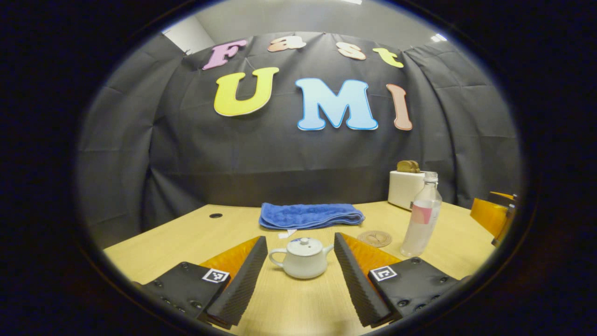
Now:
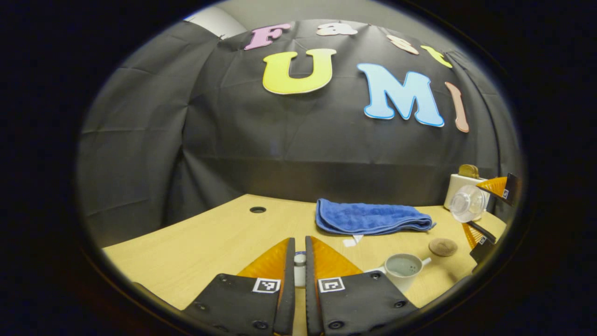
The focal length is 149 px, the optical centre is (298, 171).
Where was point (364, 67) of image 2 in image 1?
[301, 83]
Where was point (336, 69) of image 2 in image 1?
[277, 88]
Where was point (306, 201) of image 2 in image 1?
[256, 206]
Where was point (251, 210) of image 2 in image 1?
[210, 216]
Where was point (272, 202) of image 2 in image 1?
[227, 209]
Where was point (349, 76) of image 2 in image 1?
[288, 93]
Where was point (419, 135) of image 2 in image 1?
[351, 140]
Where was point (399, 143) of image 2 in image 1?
[331, 149]
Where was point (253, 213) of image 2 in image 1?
[211, 219]
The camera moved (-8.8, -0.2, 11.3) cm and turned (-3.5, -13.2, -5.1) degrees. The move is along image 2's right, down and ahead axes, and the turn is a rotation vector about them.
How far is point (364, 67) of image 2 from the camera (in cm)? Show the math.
Same point in image 1: (301, 83)
Lens distortion: too large to triangulate
Depth by eye ≈ 46.9 cm
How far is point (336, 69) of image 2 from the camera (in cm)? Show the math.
Same point in image 1: (277, 88)
Lens distortion: too large to triangulate
Depth by eye ≈ 50.2 cm
